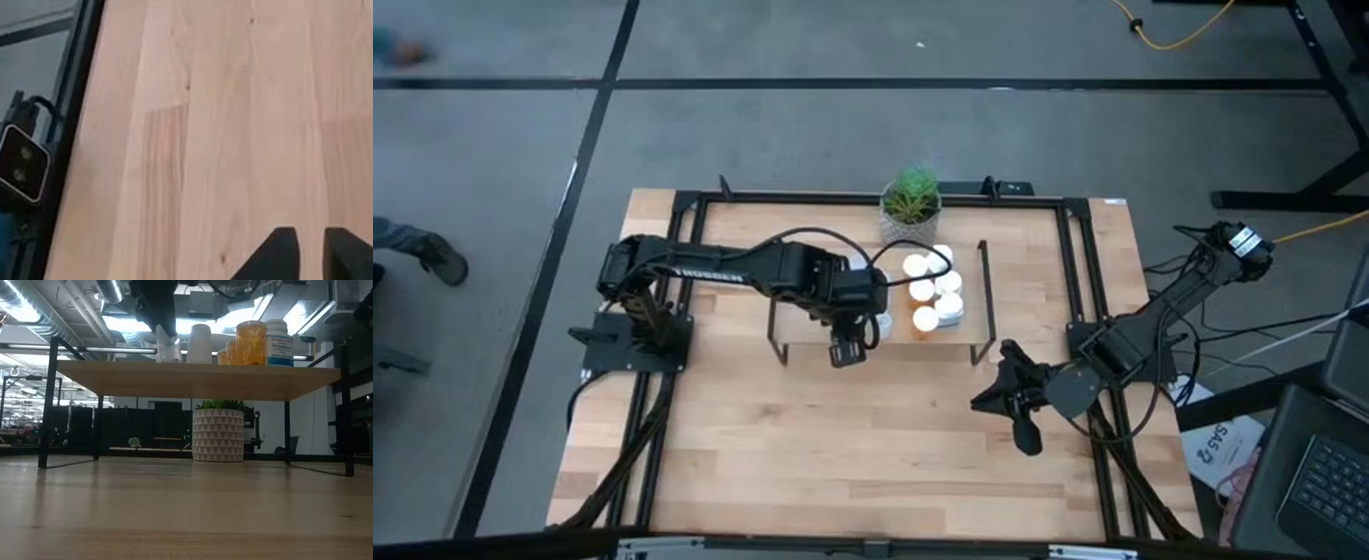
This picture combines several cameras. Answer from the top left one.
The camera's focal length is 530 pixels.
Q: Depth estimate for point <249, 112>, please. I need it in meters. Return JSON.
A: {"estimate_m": 0.365}
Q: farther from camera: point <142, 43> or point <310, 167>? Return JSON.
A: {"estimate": "point <142, 43>"}
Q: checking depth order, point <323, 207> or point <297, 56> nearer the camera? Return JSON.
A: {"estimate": "point <323, 207>"}
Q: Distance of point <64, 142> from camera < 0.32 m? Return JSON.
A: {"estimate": false}
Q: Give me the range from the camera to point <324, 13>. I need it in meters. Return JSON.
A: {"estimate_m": 0.393}
